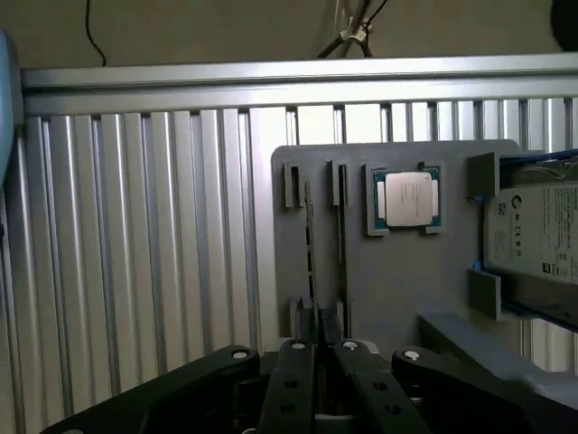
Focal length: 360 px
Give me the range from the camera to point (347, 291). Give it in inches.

11.1

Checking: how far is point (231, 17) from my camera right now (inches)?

43.7

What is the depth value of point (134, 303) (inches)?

11.6

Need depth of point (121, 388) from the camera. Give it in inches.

11.6

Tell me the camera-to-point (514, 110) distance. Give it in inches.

12.0

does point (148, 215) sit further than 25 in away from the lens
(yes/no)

No

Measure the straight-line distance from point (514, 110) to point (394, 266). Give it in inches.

6.7

